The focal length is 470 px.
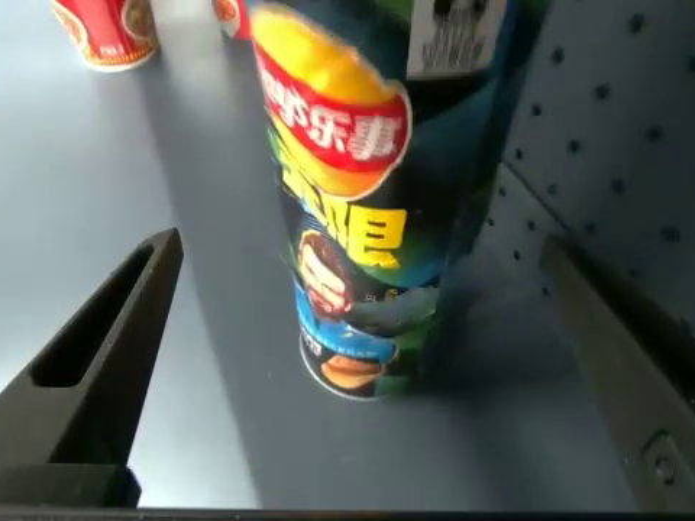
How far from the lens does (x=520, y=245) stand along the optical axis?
250mm

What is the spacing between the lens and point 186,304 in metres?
0.267

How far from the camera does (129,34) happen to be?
36.6 cm

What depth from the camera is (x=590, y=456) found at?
0.722 ft

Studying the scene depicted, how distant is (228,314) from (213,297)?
15 mm

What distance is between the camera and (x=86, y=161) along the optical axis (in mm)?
346

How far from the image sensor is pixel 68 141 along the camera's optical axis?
0.360 meters

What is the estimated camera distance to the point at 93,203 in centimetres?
31.8

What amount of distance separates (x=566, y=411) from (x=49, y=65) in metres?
0.499

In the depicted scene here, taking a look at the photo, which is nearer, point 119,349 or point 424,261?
point 119,349

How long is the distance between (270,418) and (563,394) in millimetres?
146

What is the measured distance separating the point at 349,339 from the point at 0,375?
7.83 inches

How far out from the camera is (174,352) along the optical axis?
0.818 ft

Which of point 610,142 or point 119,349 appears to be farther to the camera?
point 610,142

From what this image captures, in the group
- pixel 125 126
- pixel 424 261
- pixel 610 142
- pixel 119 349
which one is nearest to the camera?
pixel 119 349

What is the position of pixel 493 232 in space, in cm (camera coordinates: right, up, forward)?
(8.2, 1.6, 26.9)

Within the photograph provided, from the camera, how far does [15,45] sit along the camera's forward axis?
445 millimetres

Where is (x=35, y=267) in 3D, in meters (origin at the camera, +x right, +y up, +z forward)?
(-0.196, -0.004, 0.286)

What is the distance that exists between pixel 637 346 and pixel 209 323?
0.217 metres

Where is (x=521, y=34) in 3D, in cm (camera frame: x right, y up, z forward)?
(3.4, 4.5, 9.4)

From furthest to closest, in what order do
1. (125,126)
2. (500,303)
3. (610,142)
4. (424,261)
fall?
(125,126) > (500,303) > (610,142) > (424,261)

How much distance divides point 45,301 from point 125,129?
0.529ft

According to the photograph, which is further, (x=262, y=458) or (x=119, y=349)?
(x=262, y=458)
